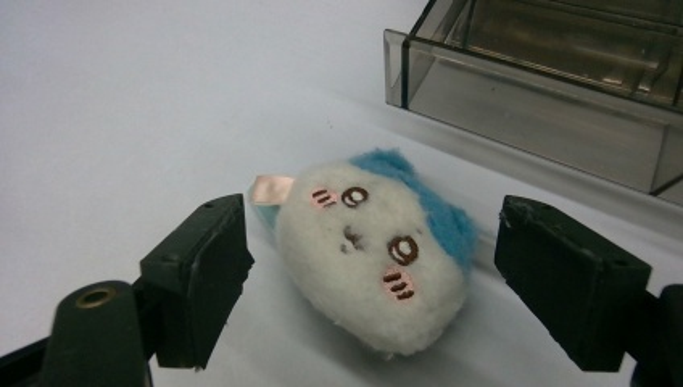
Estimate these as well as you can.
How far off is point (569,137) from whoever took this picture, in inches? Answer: 3.6 in
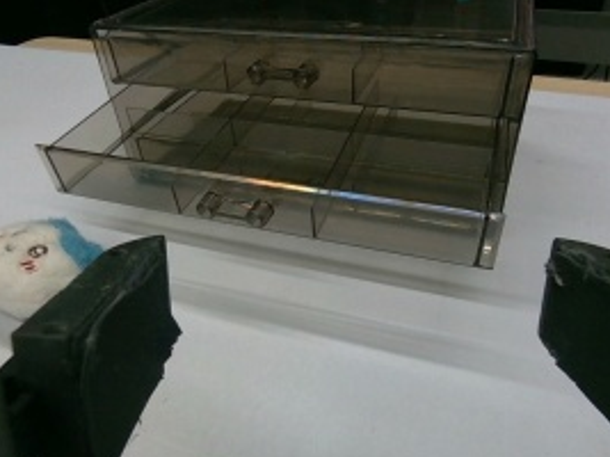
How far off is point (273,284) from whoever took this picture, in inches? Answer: 10.1 in
